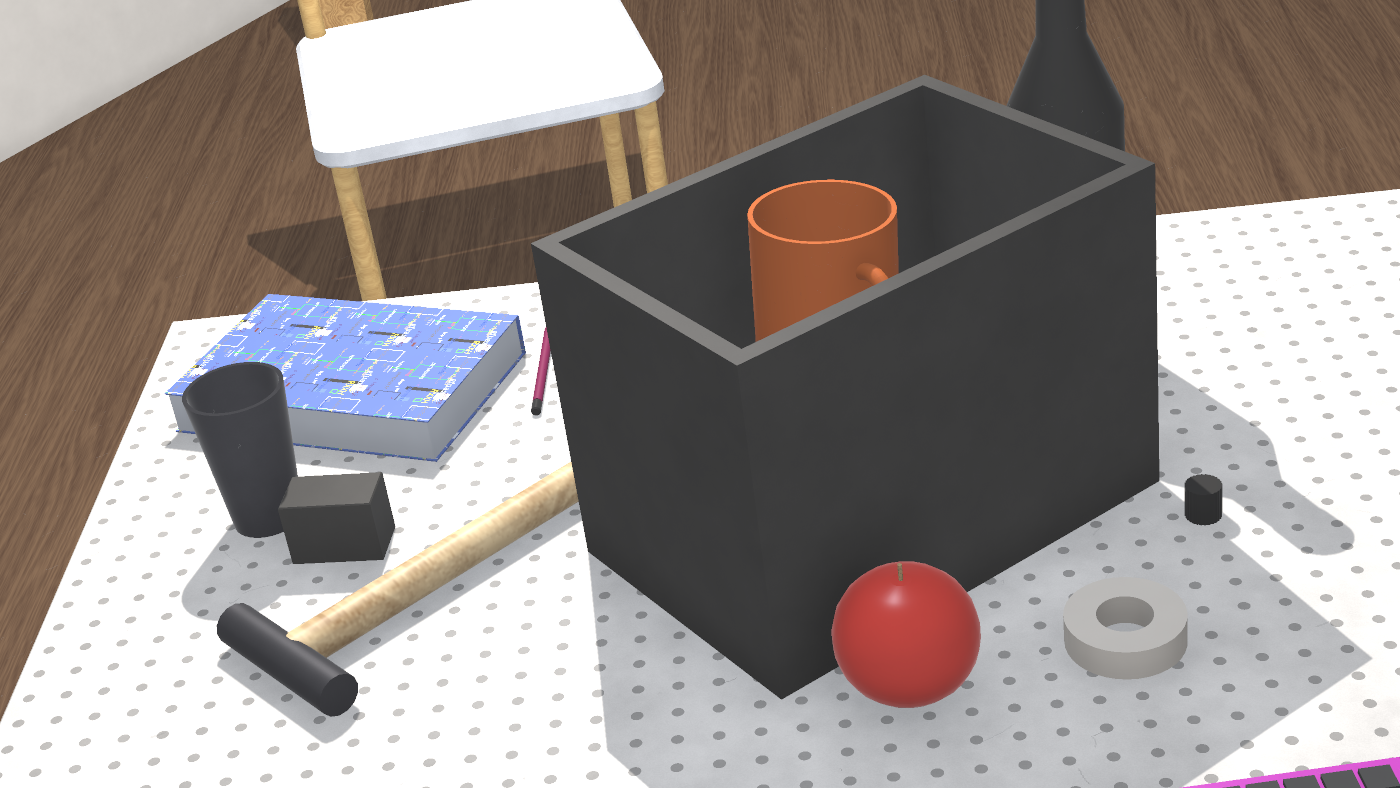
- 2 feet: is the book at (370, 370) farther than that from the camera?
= yep
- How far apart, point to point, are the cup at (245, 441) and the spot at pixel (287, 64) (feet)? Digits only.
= 9
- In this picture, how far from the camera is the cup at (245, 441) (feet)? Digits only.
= 4
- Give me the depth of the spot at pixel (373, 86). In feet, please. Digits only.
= 9
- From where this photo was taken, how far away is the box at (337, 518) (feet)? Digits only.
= 4
